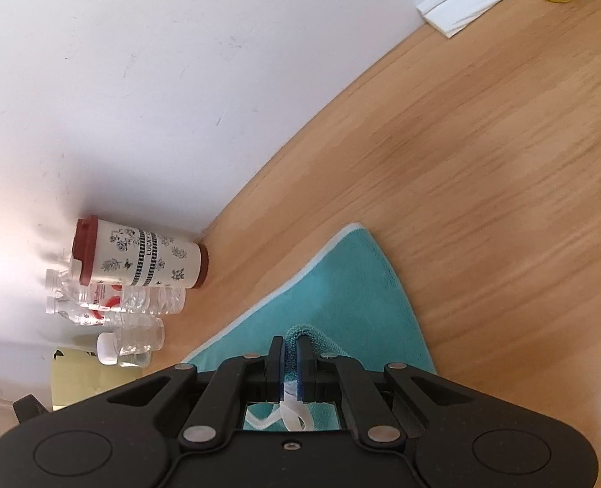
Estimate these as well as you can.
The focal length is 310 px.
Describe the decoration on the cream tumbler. Dark floral sprigs and patterned bands with lettering
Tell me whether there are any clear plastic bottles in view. Yes, there are clear plastic bottles near the wall on the left.
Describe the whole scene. A black gripper reaches in from the bottom edge over a wooden surface, with a teal cloth at its tips. A cream tumbler with reddish-brown ends and several clear bottles stand near a white wall on the left. Part of a white object shows at the top right.
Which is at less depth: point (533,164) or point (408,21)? point (533,164)
